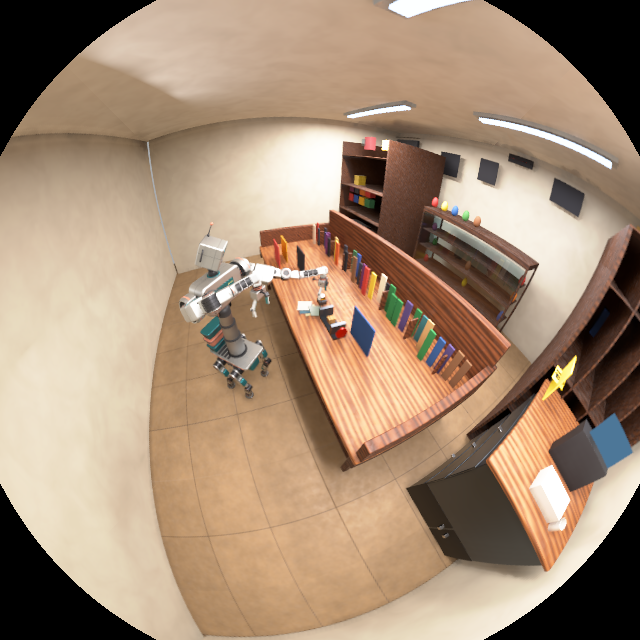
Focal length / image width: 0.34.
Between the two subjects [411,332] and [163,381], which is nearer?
[411,332]

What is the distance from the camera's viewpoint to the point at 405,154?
2.638 metres

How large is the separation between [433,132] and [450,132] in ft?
1.856

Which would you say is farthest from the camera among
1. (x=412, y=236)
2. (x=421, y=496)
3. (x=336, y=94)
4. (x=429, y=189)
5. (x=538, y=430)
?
(x=412, y=236)

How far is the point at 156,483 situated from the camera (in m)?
1.276

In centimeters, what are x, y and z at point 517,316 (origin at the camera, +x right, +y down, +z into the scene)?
(341.3, -6.0, 264.1)

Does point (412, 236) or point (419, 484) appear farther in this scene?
point (412, 236)

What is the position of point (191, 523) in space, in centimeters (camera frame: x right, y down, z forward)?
(-116.3, 184.2, 107.7)

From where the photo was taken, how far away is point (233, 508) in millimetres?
1286

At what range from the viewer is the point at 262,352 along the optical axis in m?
2.131

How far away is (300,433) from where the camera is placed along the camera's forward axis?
6.261ft

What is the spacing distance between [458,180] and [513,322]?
2831mm

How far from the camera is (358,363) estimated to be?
1.590m

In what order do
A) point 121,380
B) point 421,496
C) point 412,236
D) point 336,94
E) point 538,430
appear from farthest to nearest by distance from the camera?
point 412,236 → point 336,94 → point 121,380 → point 421,496 → point 538,430

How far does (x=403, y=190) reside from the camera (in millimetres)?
3108

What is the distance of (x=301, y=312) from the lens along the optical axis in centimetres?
196.6

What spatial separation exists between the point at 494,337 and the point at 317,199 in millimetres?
4406

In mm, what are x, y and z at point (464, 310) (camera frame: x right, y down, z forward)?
(1103, -73, 1399)

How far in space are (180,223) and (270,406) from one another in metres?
3.935

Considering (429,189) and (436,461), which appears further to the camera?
(429,189)

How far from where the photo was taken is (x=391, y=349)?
1.695 metres

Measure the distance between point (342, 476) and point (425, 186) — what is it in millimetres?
4561

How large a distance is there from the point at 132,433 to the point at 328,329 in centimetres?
225.1
